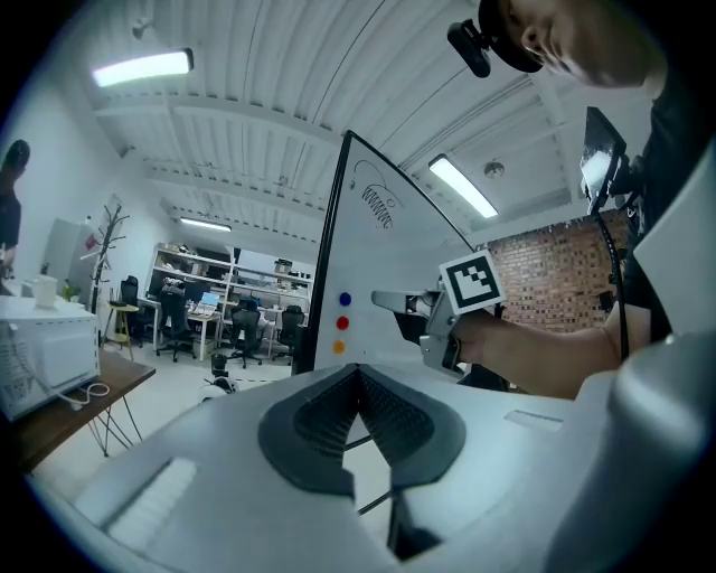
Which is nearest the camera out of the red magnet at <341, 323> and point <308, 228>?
The red magnet at <341, 323>.
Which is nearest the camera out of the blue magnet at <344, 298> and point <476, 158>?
The blue magnet at <344, 298>.
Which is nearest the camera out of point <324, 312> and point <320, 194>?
Point <324, 312>.
